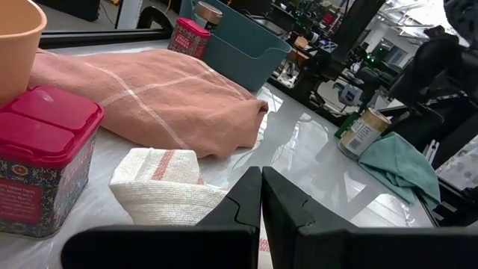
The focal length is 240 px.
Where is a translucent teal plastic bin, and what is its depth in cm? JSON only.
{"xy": [249, 45], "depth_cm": 62.6}
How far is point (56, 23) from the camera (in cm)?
230.2
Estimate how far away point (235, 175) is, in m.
0.32
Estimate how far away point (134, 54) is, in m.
0.34
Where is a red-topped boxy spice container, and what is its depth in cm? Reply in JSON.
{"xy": [50, 119], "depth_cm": 14.4}
